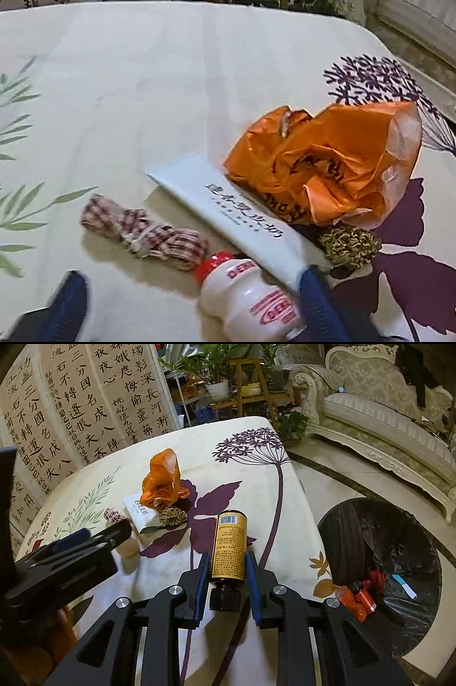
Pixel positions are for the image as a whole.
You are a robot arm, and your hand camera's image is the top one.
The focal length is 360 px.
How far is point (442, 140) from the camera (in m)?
0.21
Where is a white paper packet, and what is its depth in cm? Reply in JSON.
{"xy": [235, 213], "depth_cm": 15.0}
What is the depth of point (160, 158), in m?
0.19
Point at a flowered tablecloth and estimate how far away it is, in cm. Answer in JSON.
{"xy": [130, 84], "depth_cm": 22.9}
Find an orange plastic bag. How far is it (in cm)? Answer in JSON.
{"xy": [328, 159], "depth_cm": 14.0}
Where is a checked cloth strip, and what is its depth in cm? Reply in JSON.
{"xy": [140, 230], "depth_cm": 14.3}
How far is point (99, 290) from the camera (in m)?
0.14
